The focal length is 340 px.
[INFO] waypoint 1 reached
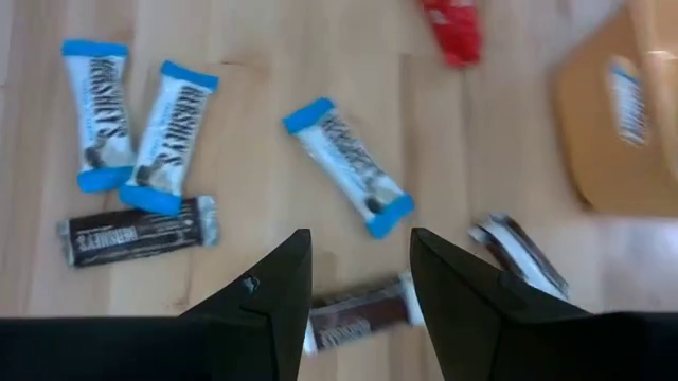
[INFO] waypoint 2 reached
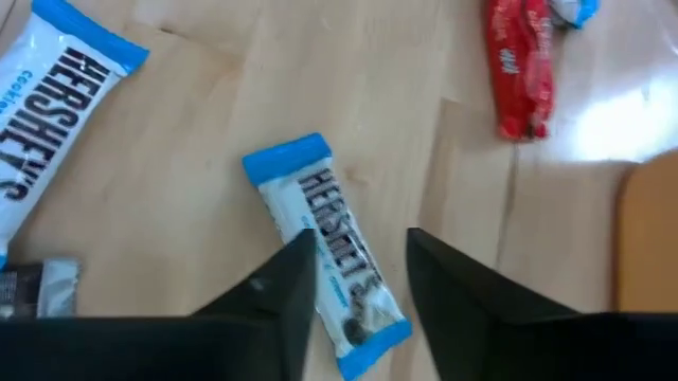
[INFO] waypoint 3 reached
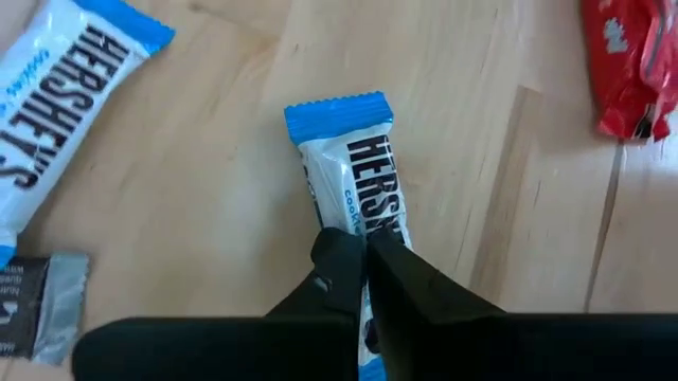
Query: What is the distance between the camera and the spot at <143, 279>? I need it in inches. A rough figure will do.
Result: 4
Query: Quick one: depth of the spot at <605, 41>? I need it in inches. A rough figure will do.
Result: 5
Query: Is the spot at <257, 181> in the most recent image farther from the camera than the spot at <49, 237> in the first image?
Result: No.
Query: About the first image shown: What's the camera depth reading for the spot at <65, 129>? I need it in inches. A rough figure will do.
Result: 8
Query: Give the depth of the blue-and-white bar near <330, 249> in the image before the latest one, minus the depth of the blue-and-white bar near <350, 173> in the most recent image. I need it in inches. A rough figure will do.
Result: 1
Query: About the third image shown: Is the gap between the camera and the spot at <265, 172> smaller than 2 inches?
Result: No.
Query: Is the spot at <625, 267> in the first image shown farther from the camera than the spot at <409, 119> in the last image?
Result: Yes.
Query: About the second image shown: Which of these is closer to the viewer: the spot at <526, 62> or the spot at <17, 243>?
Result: spot at <17, 243>
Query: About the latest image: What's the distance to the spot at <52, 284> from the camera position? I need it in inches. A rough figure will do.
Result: 4
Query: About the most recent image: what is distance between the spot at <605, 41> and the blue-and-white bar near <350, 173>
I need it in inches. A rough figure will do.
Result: 4
